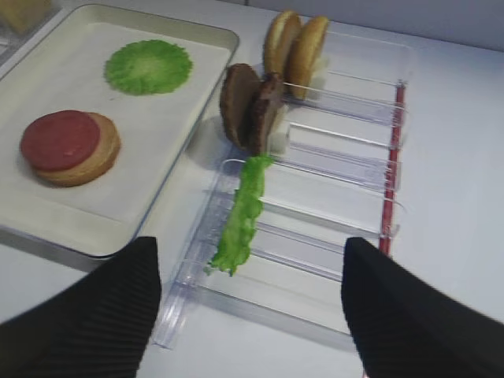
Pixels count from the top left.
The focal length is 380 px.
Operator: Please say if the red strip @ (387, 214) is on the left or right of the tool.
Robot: right
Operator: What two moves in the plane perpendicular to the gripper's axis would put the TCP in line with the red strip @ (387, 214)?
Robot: right 13.9 centimeters and down 11.4 centimeters
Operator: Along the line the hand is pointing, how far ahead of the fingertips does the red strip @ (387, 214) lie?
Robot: ~24.9 centimeters
